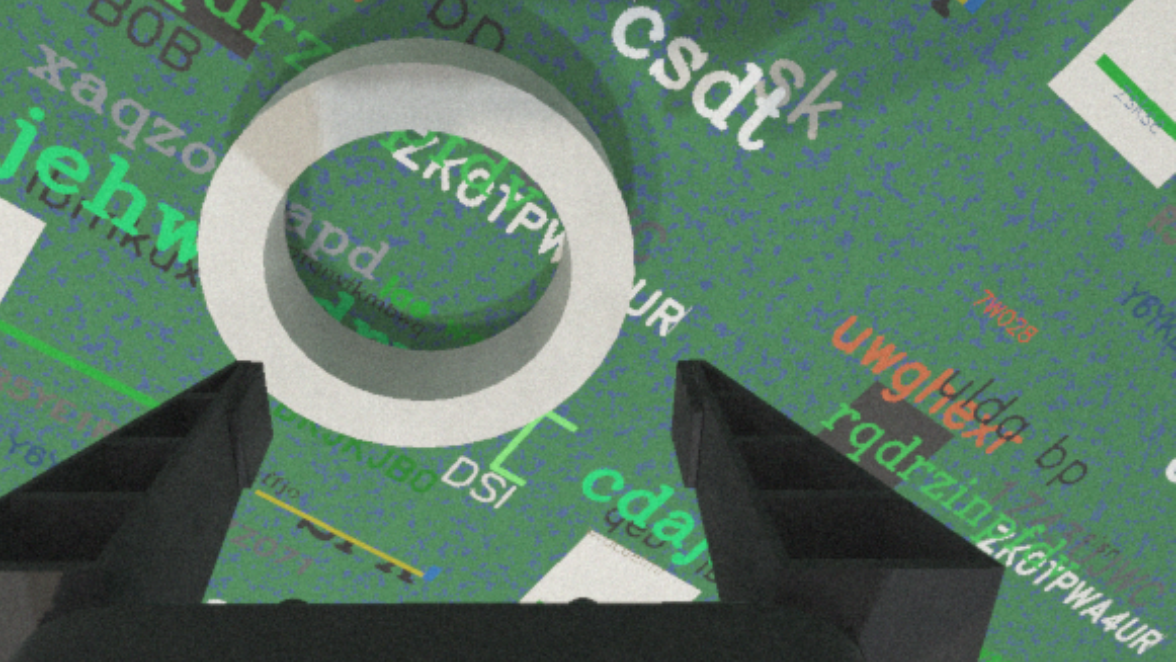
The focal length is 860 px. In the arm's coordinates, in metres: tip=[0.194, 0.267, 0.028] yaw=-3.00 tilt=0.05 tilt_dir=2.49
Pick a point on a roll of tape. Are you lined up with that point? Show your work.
Roll of tape: pixel (369, 369)
Where the gripper would land: (477, 230)
Gap right in the picture ≈ -0.030 m
Gap up in the picture ≈ -0.035 m
Picture right, in the arm's axes = (cos(yaw), sin(yaw)) = (cos(-3.00), sin(-3.00)) = (-0.990, -0.141)
Picture up, in the arm's axes = (-sin(yaw), cos(yaw)) = (0.141, -0.990)
Move = gap right * picture right + gap up * picture up = -0.030 * (-0.990, -0.141) + (-0.035) * (0.141, -0.990) = (0.025, 0.039) m
Target = tip + move = (0.194, 0.267) + (0.025, 0.039) = (0.219, 0.306) m
Length of the move = sqrt(0.025^2 + 0.039^2) = 0.046 m
Lined up (within 0.02 m)? 0.046 >= 0.02, so no
